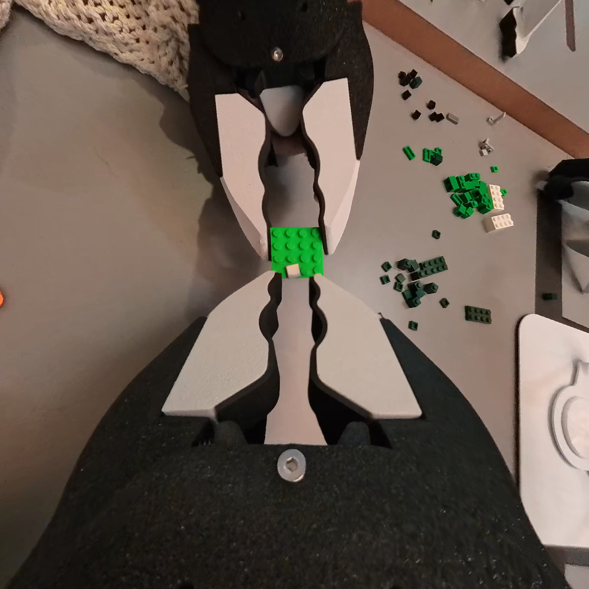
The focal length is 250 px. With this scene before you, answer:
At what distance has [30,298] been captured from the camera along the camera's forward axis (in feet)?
0.533

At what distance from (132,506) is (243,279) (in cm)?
17.0

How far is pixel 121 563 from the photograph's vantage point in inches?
1.50

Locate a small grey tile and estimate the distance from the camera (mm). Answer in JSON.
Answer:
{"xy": [292, 271], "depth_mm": 148}

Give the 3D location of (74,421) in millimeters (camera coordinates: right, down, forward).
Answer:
(-141, 81, 158)

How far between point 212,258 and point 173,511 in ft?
0.583

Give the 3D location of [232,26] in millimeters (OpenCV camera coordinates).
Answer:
(-31, -134, 123)

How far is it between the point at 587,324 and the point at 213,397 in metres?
0.478

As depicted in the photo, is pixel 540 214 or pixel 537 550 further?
pixel 540 214

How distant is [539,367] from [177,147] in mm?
433

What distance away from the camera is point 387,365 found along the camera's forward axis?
0.076 m

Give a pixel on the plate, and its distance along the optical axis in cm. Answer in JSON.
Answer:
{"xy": [296, 252], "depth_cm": 15.3}

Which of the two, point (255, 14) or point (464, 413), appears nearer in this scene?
point (464, 413)

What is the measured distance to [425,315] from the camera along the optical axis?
0.826 ft

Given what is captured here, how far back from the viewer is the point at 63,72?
0.194 m

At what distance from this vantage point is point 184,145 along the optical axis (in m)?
0.212

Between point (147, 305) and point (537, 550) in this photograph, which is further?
point (147, 305)

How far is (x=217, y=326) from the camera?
0.293ft

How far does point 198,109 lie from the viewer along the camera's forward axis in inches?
5.31
